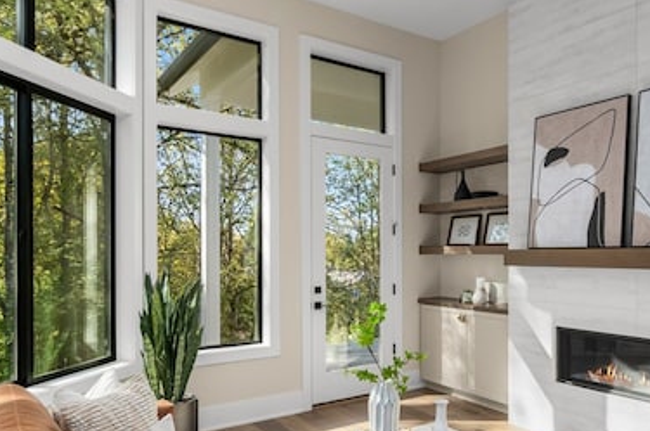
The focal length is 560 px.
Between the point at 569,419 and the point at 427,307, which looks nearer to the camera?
the point at 569,419

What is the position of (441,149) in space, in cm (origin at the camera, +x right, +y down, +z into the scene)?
(114, -63, 539)

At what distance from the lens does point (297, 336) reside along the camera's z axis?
14.9 feet

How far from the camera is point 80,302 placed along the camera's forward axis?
3.69 metres

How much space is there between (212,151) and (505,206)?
91.4 inches

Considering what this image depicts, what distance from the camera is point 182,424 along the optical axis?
348cm

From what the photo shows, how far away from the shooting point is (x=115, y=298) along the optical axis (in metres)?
3.96

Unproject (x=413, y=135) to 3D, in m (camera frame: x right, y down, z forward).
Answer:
(0.84, -0.74, 5.25)

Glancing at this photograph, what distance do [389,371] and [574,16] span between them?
2714 millimetres

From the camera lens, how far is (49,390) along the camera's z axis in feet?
10.4

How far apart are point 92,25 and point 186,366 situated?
2.24 meters

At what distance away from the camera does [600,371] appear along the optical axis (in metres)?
3.34

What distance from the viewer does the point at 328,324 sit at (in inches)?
187

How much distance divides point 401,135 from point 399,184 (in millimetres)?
446

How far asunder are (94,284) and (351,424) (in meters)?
2.00

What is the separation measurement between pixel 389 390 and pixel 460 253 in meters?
2.53

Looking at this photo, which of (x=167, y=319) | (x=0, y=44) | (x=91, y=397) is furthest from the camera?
(x=167, y=319)

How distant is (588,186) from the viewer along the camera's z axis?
337 cm

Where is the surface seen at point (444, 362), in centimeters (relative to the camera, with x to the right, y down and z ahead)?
(107, 131, 482)

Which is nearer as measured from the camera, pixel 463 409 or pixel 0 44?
pixel 0 44

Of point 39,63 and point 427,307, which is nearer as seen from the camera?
point 39,63

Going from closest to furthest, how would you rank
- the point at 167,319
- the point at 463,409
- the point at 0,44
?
the point at 0,44 → the point at 167,319 → the point at 463,409

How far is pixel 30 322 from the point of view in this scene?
323cm
